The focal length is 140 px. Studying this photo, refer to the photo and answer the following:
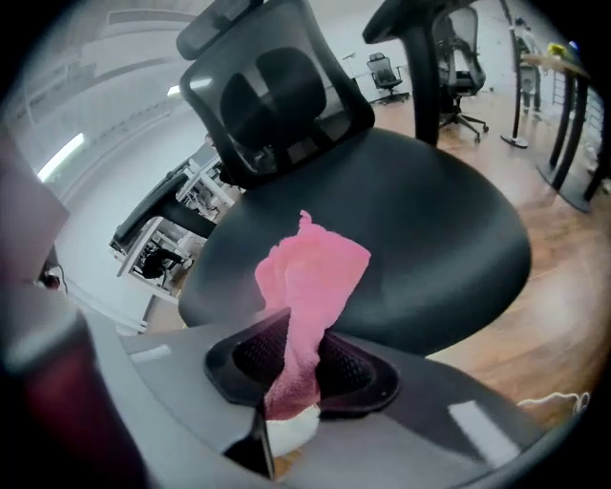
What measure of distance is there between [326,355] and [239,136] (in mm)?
506

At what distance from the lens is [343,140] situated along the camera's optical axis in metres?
0.337

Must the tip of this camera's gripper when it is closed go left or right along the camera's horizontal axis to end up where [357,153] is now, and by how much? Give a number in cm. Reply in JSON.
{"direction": "right", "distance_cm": 9.4}

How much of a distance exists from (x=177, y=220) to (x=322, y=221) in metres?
0.355

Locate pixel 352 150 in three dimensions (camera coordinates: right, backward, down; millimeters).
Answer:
(85, -240, -174)

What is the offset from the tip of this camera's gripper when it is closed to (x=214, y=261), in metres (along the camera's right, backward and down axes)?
(-0.164, -0.126, -0.018)

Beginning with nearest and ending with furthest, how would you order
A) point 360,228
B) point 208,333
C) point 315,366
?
point 208,333
point 315,366
point 360,228

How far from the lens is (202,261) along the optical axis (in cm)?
25.7

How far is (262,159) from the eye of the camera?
1.273ft

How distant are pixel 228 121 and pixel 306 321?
509 mm

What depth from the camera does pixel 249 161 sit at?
39.3 centimetres

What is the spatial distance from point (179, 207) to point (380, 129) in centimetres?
49.7

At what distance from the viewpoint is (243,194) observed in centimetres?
44.5

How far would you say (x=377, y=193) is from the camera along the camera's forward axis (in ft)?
0.442

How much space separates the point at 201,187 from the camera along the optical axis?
83.98 inches

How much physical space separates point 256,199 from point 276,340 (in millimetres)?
330

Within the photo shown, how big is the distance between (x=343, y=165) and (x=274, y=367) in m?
0.264

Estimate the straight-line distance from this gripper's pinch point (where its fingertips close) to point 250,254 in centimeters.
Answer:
11.6

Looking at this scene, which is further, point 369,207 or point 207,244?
point 207,244

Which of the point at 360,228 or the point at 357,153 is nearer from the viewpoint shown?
the point at 360,228

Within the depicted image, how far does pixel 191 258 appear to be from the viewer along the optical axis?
1.754 meters

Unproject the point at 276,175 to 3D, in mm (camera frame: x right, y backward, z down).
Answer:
(-100, -424, -211)

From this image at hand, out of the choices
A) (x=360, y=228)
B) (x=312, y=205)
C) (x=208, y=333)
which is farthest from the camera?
(x=312, y=205)

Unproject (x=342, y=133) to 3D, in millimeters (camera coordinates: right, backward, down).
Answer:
(90, -322, -289)

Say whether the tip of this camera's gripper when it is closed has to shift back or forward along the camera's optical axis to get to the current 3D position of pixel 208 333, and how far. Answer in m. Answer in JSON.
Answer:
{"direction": "back", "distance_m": 0.061}

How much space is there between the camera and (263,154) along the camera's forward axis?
1.230ft

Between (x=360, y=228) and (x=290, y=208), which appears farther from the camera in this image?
(x=290, y=208)
